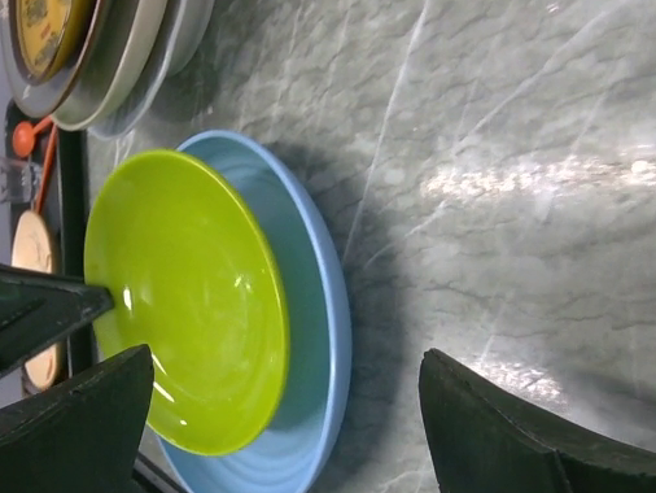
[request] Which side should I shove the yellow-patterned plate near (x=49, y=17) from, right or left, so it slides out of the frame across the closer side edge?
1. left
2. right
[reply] 2
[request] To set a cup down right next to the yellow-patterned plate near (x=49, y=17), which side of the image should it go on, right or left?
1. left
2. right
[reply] 1
